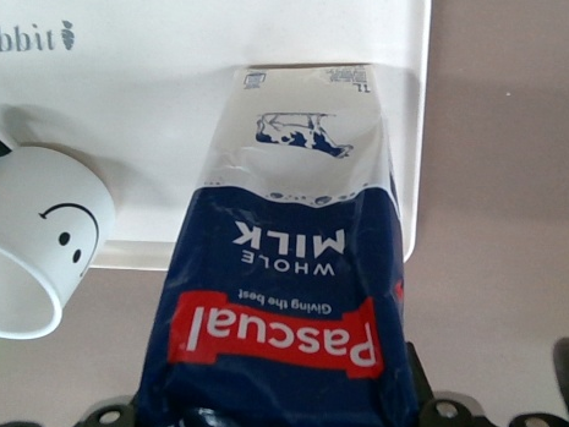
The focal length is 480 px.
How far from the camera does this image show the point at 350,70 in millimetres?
237

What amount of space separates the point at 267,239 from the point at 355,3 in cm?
13.7

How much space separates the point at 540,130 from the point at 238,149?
0.175m

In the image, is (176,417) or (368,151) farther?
(368,151)

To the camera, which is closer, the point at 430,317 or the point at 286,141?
the point at 286,141

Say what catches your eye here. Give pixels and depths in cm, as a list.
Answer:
- tray [173, 39]: 25.3 cm
- carton [295, 247]: 14.7 cm
- cup [15, 247]: 25.8 cm

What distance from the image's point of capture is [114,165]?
0.319 metres

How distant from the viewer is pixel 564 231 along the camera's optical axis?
11.59 inches

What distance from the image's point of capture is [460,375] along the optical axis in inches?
16.45

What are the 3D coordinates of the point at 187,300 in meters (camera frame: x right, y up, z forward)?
(-0.026, -0.023, 0.133)

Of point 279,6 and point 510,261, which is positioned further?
point 510,261

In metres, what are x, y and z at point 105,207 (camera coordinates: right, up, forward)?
(-0.118, 0.004, 0.324)

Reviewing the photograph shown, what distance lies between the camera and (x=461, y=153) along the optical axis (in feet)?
0.885

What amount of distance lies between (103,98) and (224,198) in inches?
6.35

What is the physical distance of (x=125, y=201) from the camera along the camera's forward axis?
0.338 meters

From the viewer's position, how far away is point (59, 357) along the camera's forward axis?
1.655ft

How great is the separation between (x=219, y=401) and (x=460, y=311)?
295 millimetres

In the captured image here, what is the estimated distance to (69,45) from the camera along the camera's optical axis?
0.267 meters
